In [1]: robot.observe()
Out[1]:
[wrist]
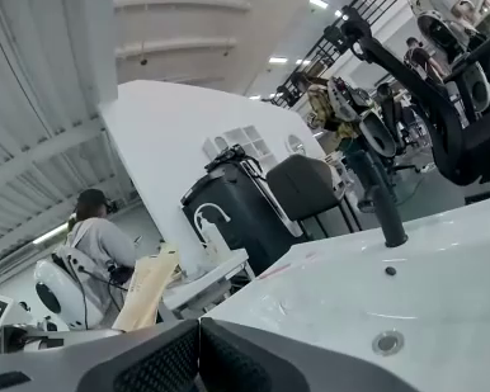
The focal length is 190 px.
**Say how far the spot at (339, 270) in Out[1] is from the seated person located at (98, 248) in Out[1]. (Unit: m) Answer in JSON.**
{"answer_m": 0.99}

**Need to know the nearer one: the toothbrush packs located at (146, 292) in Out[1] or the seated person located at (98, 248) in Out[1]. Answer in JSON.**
{"answer": "toothbrush packs"}

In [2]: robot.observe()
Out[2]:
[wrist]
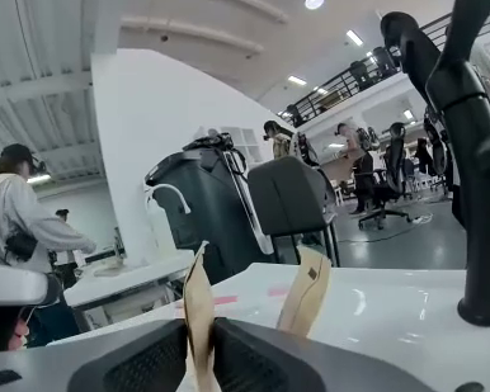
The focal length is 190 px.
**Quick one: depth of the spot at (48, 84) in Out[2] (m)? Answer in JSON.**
{"answer_m": 1.26}

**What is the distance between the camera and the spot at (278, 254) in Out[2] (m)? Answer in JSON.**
{"answer_m": 1.23}

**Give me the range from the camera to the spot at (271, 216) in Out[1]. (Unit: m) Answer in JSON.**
{"answer_m": 1.44}

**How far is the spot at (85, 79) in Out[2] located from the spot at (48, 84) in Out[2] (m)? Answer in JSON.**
{"answer_m": 0.41}

